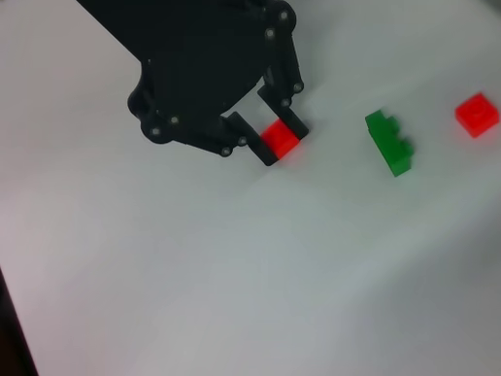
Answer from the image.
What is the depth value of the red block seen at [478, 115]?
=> Looks like 294 mm.
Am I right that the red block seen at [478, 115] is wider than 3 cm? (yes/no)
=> no
